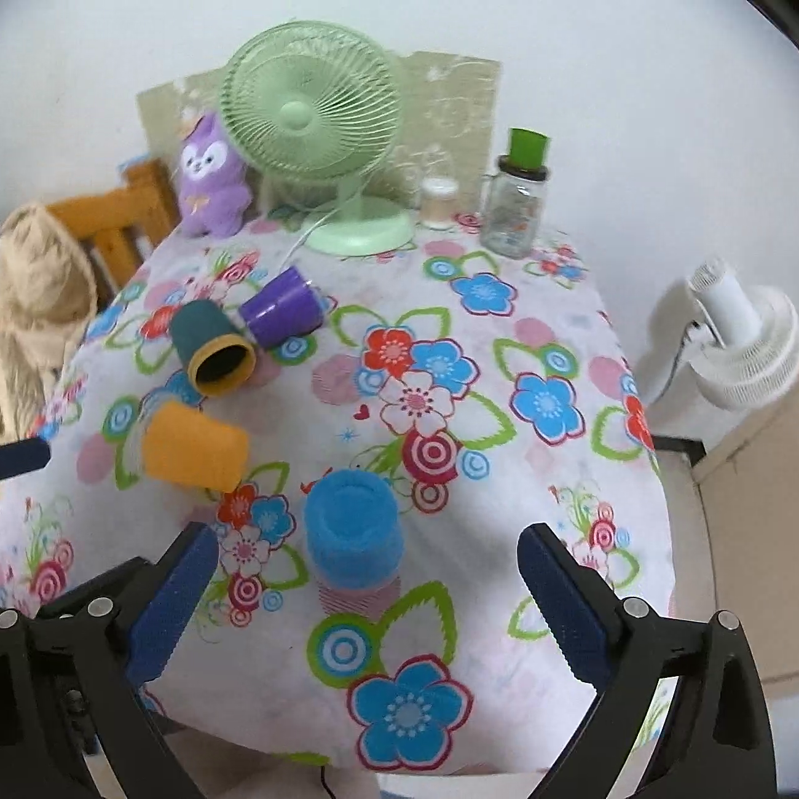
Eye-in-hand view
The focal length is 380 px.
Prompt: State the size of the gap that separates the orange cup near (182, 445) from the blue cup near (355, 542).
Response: 8.3 cm.

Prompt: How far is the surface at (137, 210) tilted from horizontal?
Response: 90°.

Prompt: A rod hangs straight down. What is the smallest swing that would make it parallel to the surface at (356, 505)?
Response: 88°.

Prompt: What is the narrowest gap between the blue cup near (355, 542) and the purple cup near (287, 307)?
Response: 18.7 cm.

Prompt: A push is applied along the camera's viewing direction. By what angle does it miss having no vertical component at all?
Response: 53°.

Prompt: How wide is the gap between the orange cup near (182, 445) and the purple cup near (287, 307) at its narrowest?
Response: 10.9 cm.

